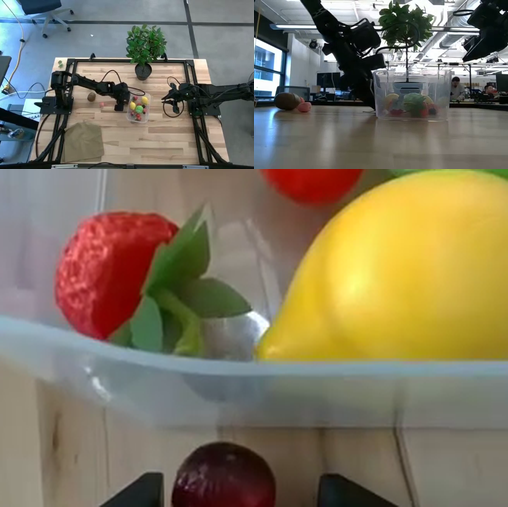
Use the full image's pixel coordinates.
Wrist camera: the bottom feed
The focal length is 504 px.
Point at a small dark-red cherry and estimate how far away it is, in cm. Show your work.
Location: (225, 497)
Edge pixels: (172, 497), (275, 497)
Size in the image = 275 − 172 = 103 px
Real size ≈ 2.1 cm
Distance = focal length × real size ÷ size in the image = 504 × 2.1 ÷ 103 = 10.3 cm
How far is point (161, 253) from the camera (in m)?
0.099
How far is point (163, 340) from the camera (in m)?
0.101
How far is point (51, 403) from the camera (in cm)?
12.3
